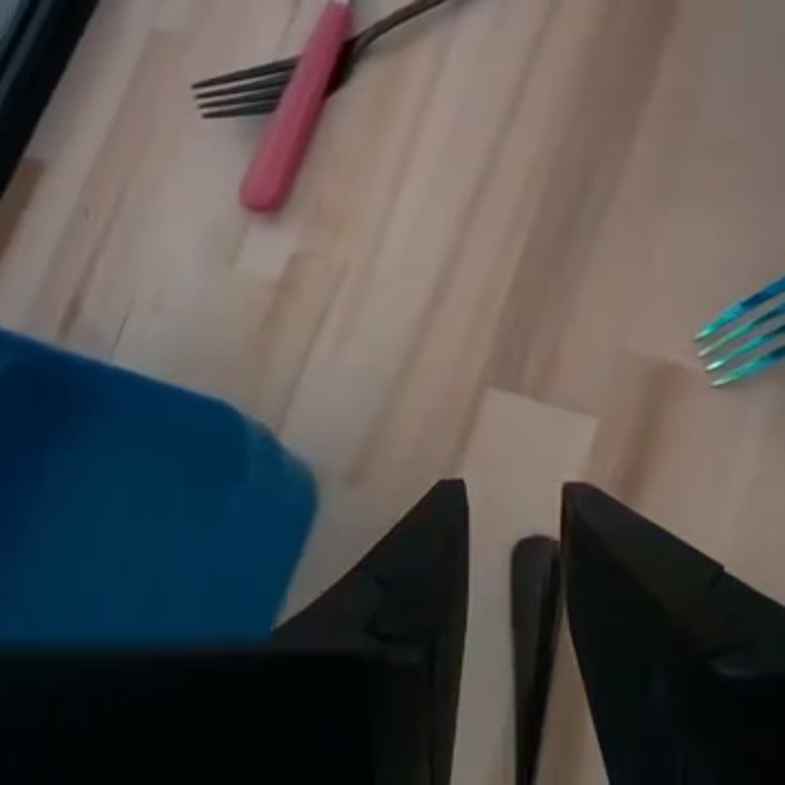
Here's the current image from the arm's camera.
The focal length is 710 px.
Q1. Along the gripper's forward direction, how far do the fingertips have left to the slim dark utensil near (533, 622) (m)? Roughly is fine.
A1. The gripper's remaining advance to be level with the slim dark utensil near (533, 622) is 0.10 metres.

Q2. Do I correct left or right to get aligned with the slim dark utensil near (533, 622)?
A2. The slim dark utensil near (533, 622) lies to the gripper's right.

